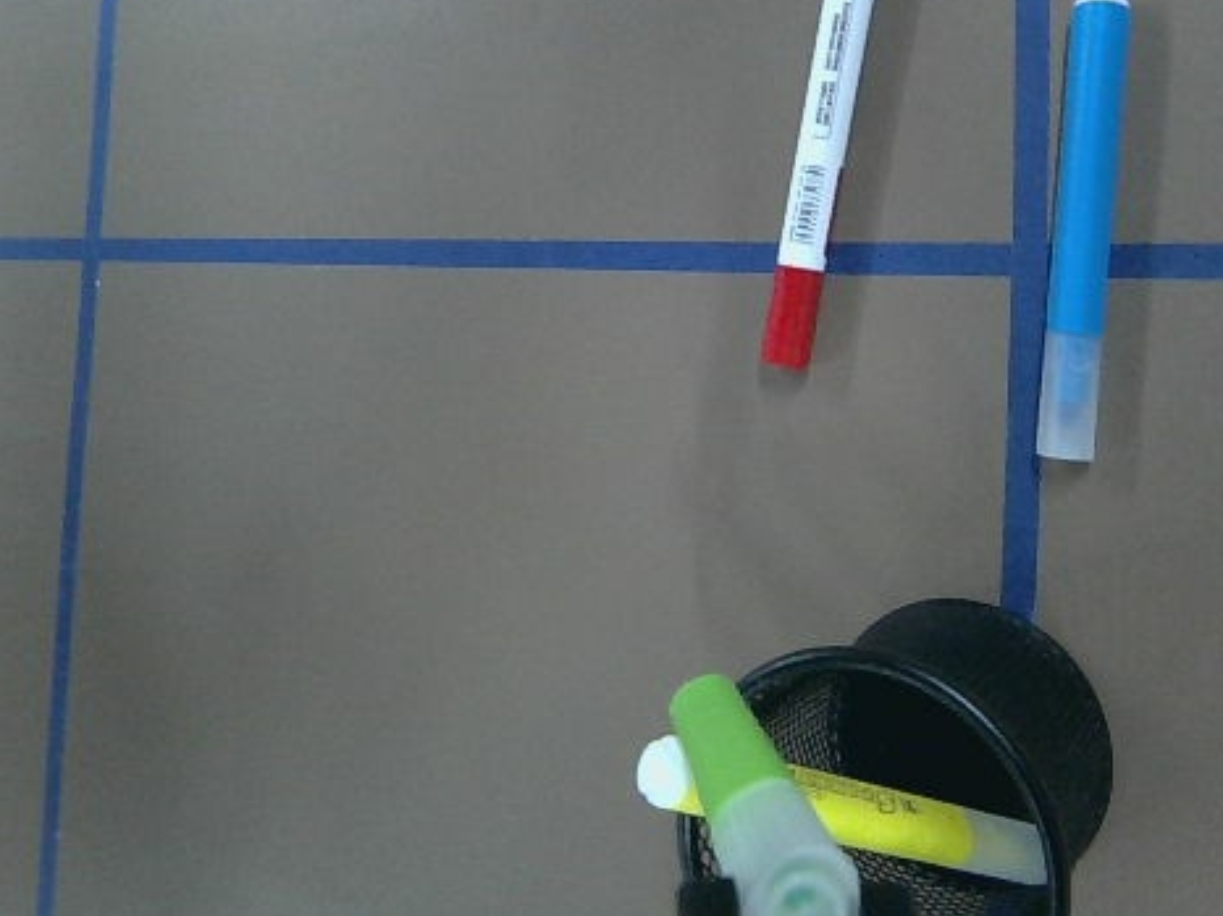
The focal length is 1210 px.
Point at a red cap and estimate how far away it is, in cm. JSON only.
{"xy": [791, 316], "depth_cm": 37.3}
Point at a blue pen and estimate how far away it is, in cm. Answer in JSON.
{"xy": [1085, 216], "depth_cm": 33.6}
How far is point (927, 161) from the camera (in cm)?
37.0
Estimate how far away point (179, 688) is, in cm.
49.0
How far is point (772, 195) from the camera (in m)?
0.39
